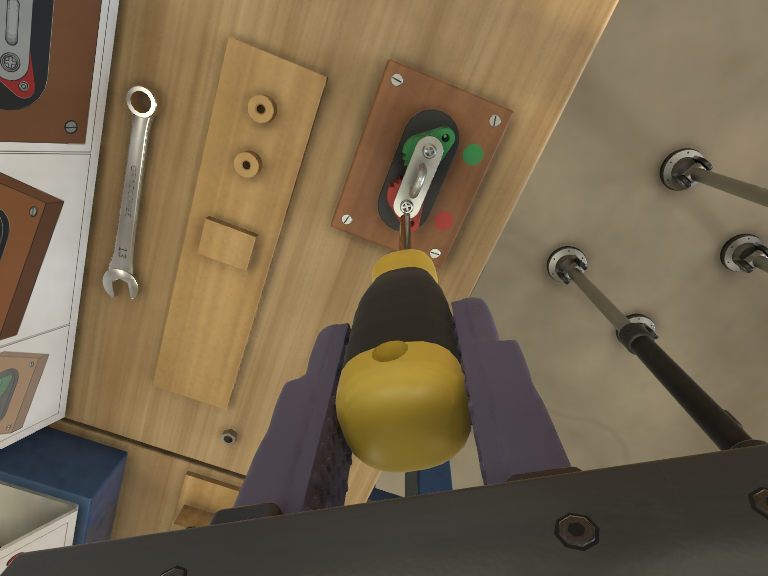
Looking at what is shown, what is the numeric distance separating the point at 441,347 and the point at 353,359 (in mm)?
22

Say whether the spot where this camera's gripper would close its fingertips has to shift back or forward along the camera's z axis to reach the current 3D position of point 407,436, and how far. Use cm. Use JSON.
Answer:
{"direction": "back", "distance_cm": 4.7}

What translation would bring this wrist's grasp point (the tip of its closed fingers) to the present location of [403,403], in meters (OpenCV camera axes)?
(-0.003, 0.009, -0.049)

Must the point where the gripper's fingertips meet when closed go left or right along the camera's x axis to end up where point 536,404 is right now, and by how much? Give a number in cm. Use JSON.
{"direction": "right", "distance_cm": 2.3}

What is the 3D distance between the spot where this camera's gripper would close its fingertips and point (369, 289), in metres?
0.020

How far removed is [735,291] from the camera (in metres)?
1.230

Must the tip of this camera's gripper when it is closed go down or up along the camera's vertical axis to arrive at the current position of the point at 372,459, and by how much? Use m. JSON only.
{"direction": "down", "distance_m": 0.024}

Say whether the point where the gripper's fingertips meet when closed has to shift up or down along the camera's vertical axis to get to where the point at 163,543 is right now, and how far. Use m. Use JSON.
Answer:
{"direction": "down", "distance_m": 0.020}

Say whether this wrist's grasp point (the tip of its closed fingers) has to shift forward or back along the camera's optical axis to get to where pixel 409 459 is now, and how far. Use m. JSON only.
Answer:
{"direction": "back", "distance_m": 0.044}

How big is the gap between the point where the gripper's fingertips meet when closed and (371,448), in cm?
4.9

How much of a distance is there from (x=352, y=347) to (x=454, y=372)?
29 millimetres

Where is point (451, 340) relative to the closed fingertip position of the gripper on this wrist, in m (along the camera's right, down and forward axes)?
(0.011, -0.003, -0.028)

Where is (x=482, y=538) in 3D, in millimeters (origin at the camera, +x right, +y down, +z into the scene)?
(11, 29, 55)

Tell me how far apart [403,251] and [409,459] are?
0.314 ft

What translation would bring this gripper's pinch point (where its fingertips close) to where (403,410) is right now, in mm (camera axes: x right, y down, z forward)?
(-3, 10, -49)

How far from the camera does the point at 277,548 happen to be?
0.061 meters

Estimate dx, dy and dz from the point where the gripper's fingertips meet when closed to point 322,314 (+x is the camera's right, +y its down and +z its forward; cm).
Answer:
(-5.9, 0.6, 24.5)

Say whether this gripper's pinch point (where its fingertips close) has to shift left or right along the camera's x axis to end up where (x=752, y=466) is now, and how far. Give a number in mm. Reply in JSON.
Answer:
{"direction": "right", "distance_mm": 36}

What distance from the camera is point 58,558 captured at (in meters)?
0.068

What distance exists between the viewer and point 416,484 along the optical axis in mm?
607
